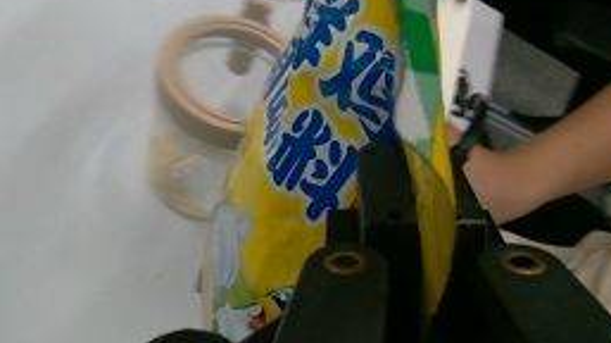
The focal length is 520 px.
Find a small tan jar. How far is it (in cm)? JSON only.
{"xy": [200, 108], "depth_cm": 24.5}
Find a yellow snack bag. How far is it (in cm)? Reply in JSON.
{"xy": [336, 110], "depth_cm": 11.9}
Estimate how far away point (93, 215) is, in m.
0.298
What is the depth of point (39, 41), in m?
0.341
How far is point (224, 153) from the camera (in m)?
0.258
